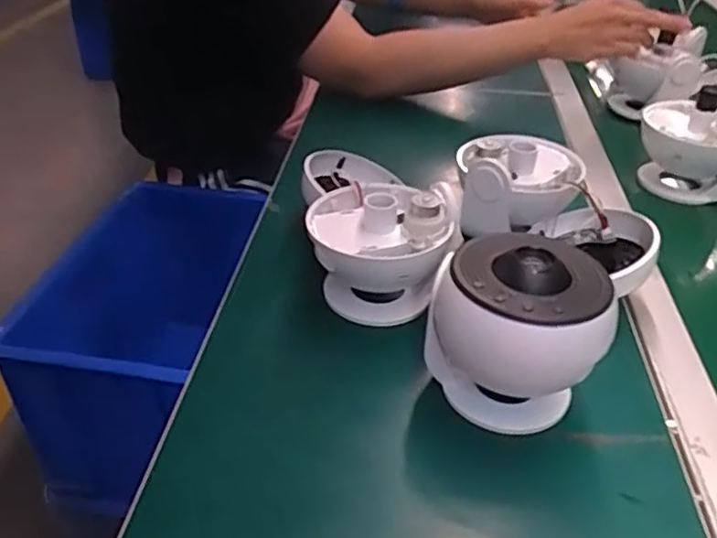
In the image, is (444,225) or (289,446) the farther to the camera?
(444,225)

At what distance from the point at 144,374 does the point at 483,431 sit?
1.419 ft

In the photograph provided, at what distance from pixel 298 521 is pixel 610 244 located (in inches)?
14.81

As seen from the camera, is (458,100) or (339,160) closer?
(339,160)

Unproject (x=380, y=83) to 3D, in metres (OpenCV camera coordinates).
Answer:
(0.031, -0.257, 0.917)

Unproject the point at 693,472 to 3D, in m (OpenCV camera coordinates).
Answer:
(0.220, 0.133, 0.434)

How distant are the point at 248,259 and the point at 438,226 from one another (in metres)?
0.20

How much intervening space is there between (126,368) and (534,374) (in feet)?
1.60

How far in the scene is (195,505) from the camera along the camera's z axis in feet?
1.36

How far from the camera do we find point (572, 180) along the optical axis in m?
0.61

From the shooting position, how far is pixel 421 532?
1.340 feet

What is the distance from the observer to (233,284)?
603mm

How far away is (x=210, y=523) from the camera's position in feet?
1.33

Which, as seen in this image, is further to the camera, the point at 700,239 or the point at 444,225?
the point at 700,239

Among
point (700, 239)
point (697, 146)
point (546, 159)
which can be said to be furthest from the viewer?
point (700, 239)

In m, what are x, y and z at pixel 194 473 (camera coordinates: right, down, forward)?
(-0.107, 0.133, 0.432)

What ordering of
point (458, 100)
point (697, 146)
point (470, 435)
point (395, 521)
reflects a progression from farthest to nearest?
1. point (458, 100)
2. point (697, 146)
3. point (470, 435)
4. point (395, 521)

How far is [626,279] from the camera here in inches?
20.70

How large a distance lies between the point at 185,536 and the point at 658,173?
646mm

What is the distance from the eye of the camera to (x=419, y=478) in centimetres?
43.9

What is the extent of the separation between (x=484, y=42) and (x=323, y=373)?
0.56 m

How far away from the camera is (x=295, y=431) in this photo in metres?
0.46

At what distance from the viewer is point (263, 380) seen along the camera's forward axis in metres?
0.50
